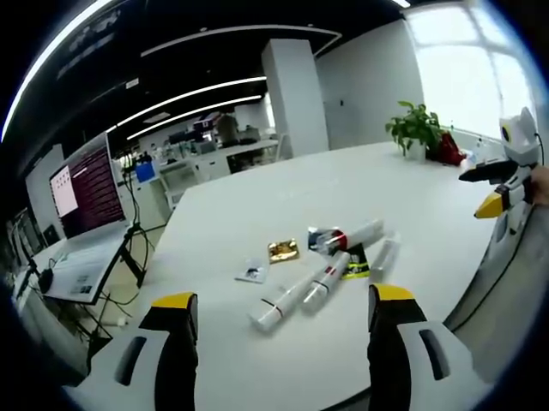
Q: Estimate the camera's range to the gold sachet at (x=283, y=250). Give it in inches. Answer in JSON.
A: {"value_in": 15.5}
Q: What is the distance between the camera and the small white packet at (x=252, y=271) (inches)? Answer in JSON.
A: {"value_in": 13.8}
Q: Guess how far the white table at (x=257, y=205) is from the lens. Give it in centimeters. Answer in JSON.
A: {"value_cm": 62.9}
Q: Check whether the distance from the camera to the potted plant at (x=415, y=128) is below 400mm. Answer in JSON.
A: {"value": false}
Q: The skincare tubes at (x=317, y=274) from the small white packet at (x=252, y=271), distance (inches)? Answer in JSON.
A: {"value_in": 5.5}
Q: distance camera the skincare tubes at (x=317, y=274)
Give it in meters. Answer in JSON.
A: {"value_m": 0.279}
